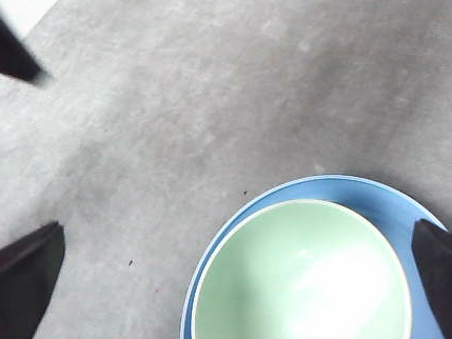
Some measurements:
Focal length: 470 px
1. If this photo were flipped vertically, which side would the plate at (314, 186) be on, left or right?
right
2. Assuming grippers parked at each side edge of the image and the closer one picks things up, will the right gripper pick up the plate at (314, 186)?
yes
